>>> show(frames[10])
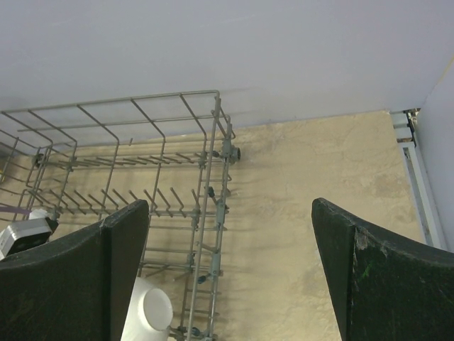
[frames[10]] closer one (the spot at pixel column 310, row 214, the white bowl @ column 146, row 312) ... white bowl @ column 146, row 312
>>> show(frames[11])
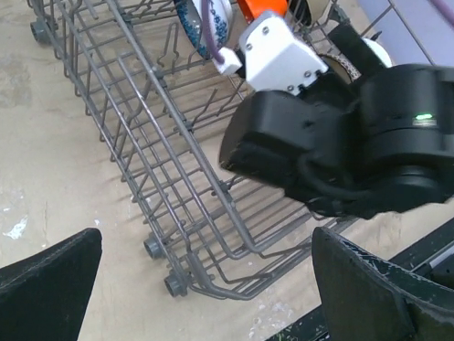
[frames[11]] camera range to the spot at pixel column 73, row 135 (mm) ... 467
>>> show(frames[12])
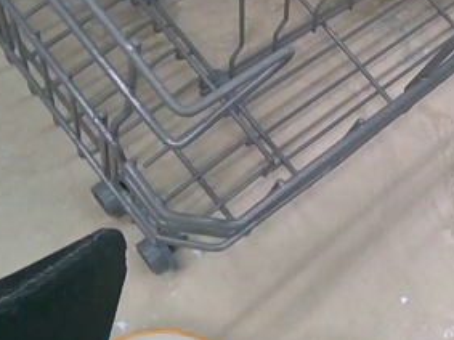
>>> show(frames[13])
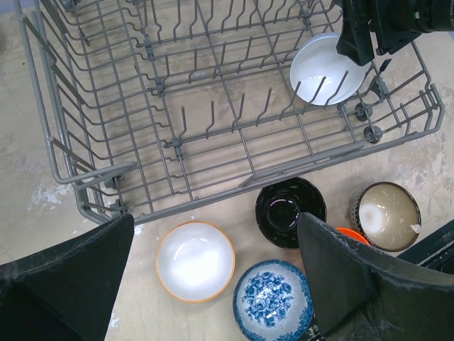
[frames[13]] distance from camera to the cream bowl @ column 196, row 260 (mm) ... 430
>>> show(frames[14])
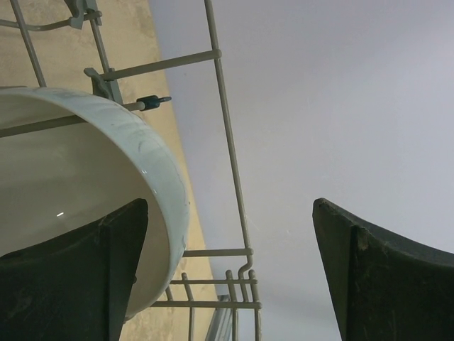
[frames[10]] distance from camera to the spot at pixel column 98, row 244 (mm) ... 94
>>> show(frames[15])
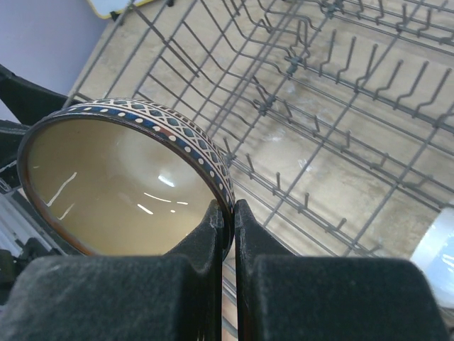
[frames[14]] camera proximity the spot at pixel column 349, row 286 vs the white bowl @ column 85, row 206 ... spot at pixel column 349, row 286
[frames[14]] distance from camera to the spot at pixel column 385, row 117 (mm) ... 485
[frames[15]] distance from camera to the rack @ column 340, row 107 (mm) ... 424
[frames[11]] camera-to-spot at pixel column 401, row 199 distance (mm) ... 219
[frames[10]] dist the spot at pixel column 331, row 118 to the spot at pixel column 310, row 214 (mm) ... 192
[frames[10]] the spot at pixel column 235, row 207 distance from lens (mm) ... 512
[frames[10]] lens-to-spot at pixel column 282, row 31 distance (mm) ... 377
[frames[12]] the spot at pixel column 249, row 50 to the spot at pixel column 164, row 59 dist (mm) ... 71
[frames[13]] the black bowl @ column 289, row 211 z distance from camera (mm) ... 466
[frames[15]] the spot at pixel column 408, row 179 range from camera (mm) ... 370
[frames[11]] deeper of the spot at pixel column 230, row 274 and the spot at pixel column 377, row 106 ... spot at pixel column 230, row 274
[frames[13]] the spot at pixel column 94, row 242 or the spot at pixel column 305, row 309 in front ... spot at pixel column 94, row 242
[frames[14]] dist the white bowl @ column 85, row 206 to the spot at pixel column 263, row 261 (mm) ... 485
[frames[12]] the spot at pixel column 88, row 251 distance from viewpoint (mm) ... 135
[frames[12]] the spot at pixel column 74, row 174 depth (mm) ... 488
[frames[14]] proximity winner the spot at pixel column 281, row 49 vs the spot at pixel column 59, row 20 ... spot at pixel column 59, row 20
